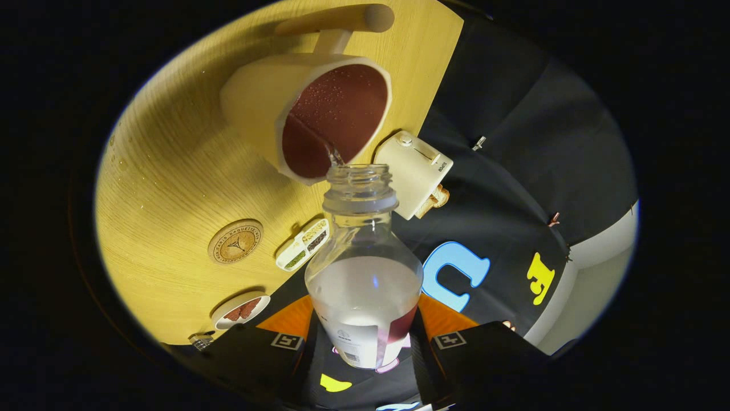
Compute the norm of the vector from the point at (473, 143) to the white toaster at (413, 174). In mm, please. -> ~798 mm
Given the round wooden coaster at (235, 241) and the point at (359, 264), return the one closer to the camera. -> The point at (359, 264)
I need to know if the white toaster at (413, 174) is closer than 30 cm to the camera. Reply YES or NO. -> NO
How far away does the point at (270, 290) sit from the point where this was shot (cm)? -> ~46.1 cm
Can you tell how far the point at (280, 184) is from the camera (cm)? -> ~24.0 cm
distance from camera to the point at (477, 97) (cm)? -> ~66.3 cm
